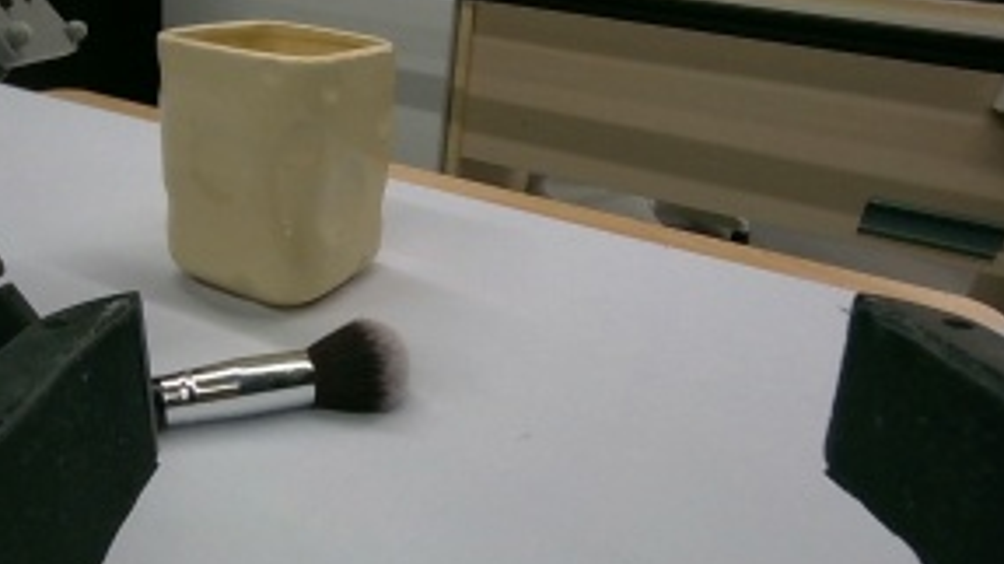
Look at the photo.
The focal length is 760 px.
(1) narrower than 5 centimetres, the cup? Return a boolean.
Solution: False
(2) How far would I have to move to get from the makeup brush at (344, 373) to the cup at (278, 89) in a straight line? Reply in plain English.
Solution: About 11 centimetres apart.
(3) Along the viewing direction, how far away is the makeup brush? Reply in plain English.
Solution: Its depth is about 27 centimetres.
